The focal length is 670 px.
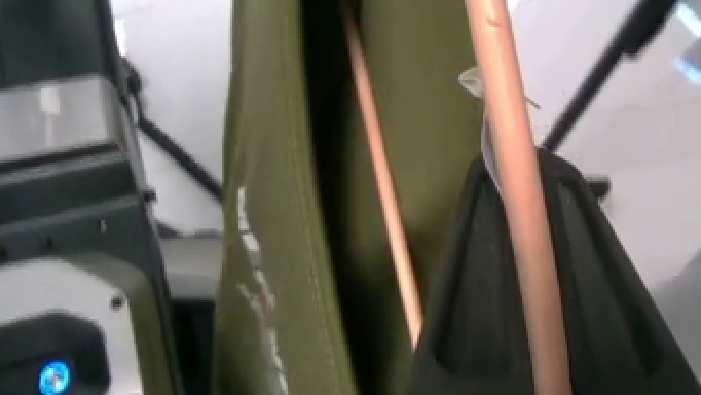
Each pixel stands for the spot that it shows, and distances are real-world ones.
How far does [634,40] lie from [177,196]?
0.734m

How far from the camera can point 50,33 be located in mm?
481

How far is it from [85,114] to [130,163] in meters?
0.041

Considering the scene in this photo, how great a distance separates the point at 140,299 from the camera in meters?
0.423

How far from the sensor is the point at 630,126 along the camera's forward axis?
4.242 ft

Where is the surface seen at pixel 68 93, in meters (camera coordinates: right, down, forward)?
(-0.178, -0.067, 0.460)

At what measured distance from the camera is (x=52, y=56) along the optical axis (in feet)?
1.555

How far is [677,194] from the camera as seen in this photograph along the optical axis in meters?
1.237

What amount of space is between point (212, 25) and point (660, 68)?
3.062 ft

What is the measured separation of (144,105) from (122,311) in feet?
2.693

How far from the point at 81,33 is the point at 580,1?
120.1cm

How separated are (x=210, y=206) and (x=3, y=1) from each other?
2.121 feet

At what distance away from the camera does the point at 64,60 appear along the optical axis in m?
0.474

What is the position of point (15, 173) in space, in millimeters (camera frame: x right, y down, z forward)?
(-202, -15, 443)

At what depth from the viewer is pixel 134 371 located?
1.314 ft

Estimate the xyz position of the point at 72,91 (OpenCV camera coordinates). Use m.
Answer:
(-0.175, -0.069, 0.460)

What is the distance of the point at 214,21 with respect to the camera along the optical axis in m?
1.266

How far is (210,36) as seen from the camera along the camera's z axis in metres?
1.248
